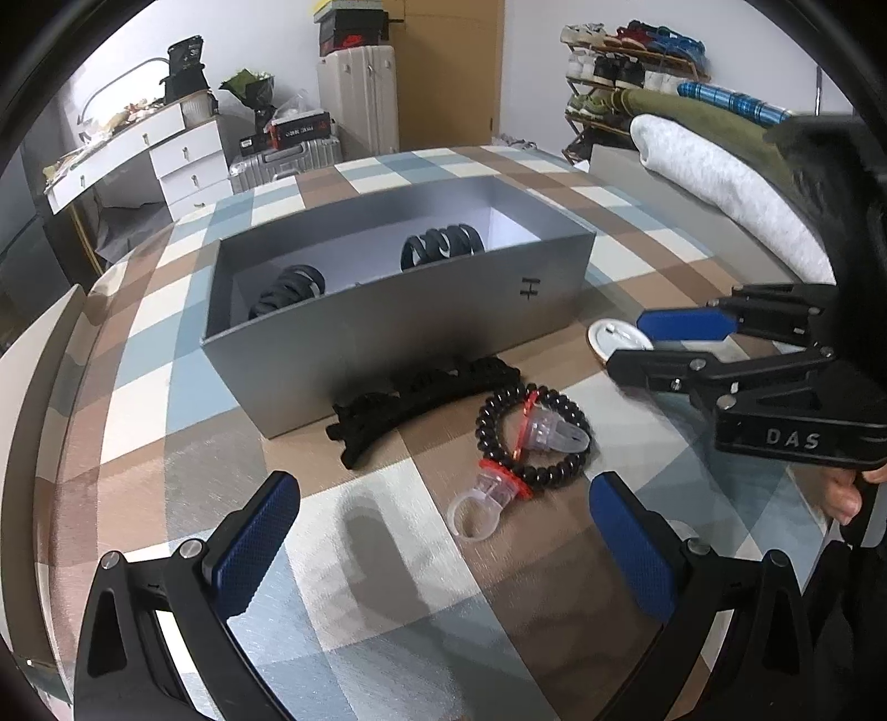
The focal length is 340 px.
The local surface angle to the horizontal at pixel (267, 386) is 89°.
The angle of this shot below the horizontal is 48°.
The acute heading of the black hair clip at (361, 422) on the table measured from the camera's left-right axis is 31°.
